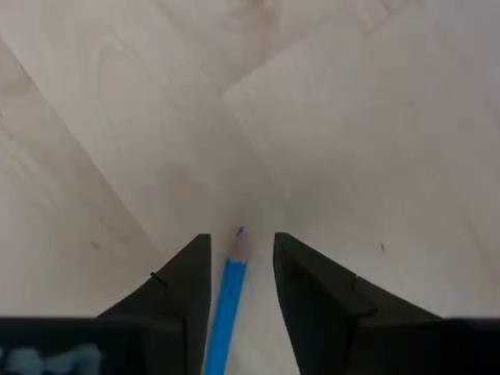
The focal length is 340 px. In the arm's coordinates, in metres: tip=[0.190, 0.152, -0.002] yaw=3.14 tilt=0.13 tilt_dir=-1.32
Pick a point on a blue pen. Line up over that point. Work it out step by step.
Blue pen: at (226, 311)
Going straight down, the gripper lands at: (239, 234)
Error right in the picture ≈ -0.004 m
Error up in the picture ≈ -0.027 m
Picture right, in the arm's axes = (cos(yaw), sin(yaw)) = (cos(3.14), sin(3.14)) = (-1.000, 0.002)
Picture up, in the arm's axes = (-sin(yaw), cos(yaw)) = (-0.002, -1.000)
Move = error right * picture right + error up * picture up = -0.004 * (-1.000, 0.002) + (-0.027) * (-0.002, -1.000) = (0.004, 0.027) m
Target = tip + move = (0.190, 0.152) + (0.004, 0.027) = (0.194, 0.179) m
Length of the move = sqrt(0.004^2 + 0.027^2) = 0.027 m
Lined up already (within 0.02 m)? 0.027 >= 0.02, so no
